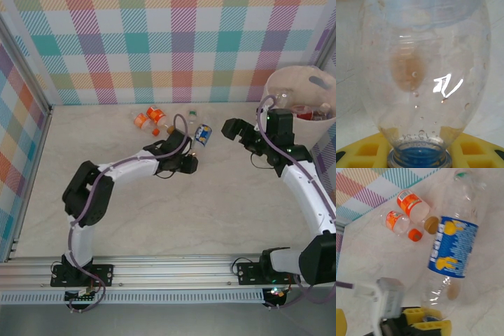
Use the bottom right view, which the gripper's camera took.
Say the move that gets the fingers lined up with the green cap at (x=462, y=175). Answer in centimetres.
Answer: 5.2 to the right, then 3.0 up
By how much should the gripper move forward to bring its tips level with the green cap at (x=462, y=175), in centimetres? Number only.
Answer: 34.9
